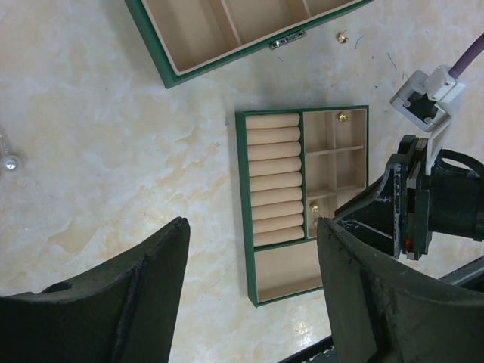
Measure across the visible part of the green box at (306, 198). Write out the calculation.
True size ≈ 21.7 cm
Edge pixels: (302, 109), (311, 290)
Size in the image = sqrt((311 - 302)^2 + (290 - 109)^2) = 181 px
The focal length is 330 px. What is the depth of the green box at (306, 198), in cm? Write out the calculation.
Distance from the camera = focal length * true size / size in the image = 330 * 21.7 / 181 = 39.6 cm
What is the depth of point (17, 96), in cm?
27.7
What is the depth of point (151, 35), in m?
0.256
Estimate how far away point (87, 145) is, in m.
0.303
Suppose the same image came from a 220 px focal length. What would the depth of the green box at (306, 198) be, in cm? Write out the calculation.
Distance from the camera = focal length * true size / size in the image = 220 * 21.7 / 181 = 26.4 cm
